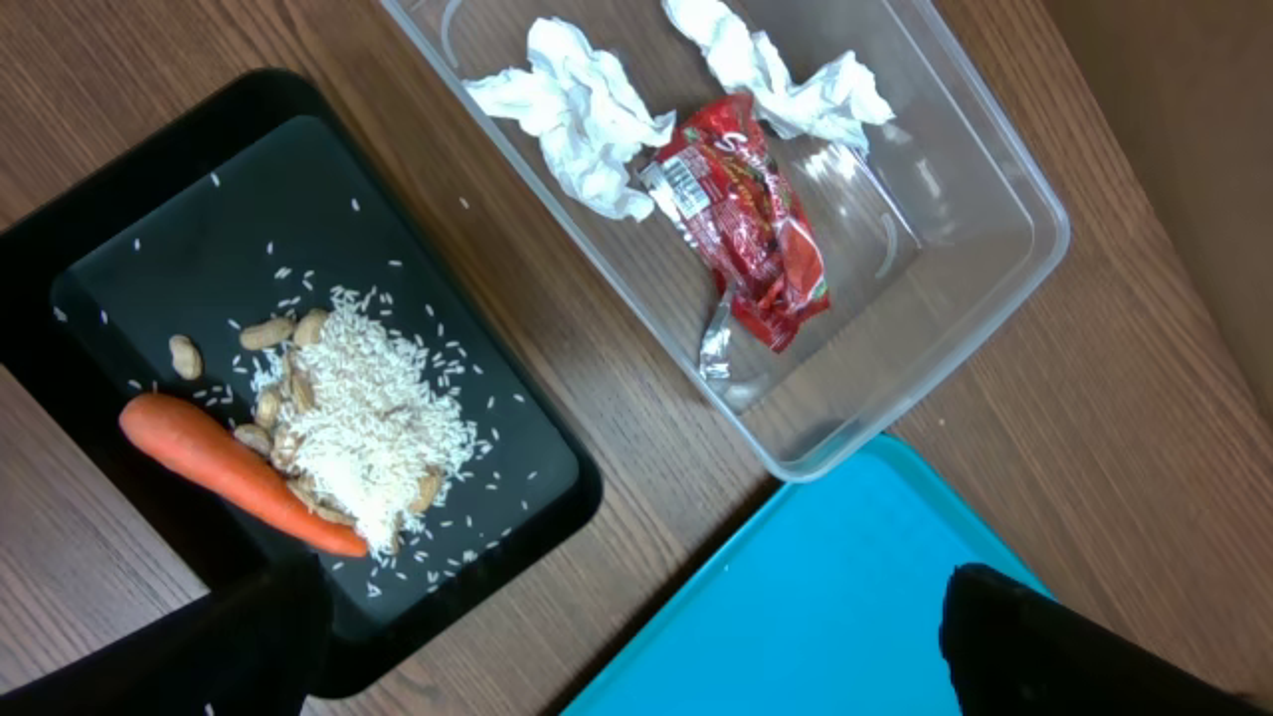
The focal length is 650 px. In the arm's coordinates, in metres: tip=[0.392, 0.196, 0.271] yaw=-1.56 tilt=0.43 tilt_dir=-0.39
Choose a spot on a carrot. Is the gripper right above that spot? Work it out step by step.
Carrot: at (174, 434)
Spot straight below the gripper: (552, 386)
Error right in the image ≈ -0.182 m
Error up in the image ≈ -0.020 m
Image right, in the arm's axes = (cos(yaw), sin(yaw)) = (cos(-1.56), sin(-1.56)) = (0.011, -1.000)
Image up, in the arm's axes = (-sin(yaw), cos(yaw)) = (1.000, 0.011)
Move = error right · image right + error up · image up = -0.182 · (0.011, -1.000) + (-0.020) · (1.000, 0.011) = (-0.022, 0.182) m
Target = tip + move = (0.392, 0.196) + (-0.022, 0.182) = (0.370, 0.378) m
Length of the move = √((-0.022)² + 0.182²) = 0.183 m
Lined up (within 0.02 m)? 0.183 ≥ 0.02, so no
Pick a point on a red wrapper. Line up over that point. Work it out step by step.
Red wrapper: at (719, 185)
Spot straight below the gripper: (552, 386)
Error right in the image ≈ 0.087 m
Error up in the image ≈ 0.111 m
Image right, in the arm's axes = (cos(yaw), sin(yaw)) = (cos(-1.56), sin(-1.56)) = (0.011, -1.000)
Image up, in the arm's axes = (-sin(yaw), cos(yaw)) = (1.000, 0.011)
Move = error right · image right + error up · image up = 0.087 · (0.011, -1.000) + 0.111 · (1.000, 0.011) = (0.112, -0.086) m
Target = tip + move = (0.392, 0.196) + (0.112, -0.086) = (0.504, 0.110) m
Length of the move = √(0.112² + (-0.086)²) = 0.141 m
Lined up already (within 0.02 m)? 0.141 ≥ 0.02, so no
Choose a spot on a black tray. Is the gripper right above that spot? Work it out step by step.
Black tray: at (245, 195)
Spot straight below the gripper: (552, 386)
Error right in the image ≈ -0.157 m
Error up in the image ≈ 0.099 m
Image right, in the arm's axes = (cos(yaw), sin(yaw)) = (cos(-1.56), sin(-1.56)) = (0.011, -1.000)
Image up, in the arm's axes = (-sin(yaw), cos(yaw)) = (1.000, 0.011)
Move = error right · image right + error up · image up = -0.157 · (0.011, -1.000) + 0.099 · (1.000, 0.011) = (0.097, 0.158) m
Target = tip + move = (0.392, 0.196) + (0.097, 0.158) = (0.489, 0.354) m
Length of the move = √(0.097² + 0.158²) = 0.185 m
Lined up (within 0.02 m)? 0.185 ≥ 0.02, so no
